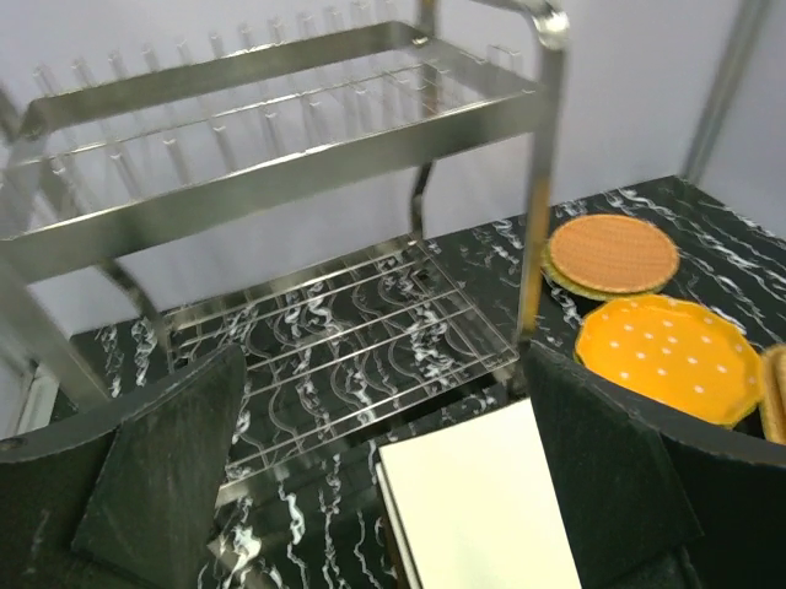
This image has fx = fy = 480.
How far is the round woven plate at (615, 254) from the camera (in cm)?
67.3
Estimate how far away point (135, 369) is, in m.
0.67
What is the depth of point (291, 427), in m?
0.58
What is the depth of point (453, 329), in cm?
67.2
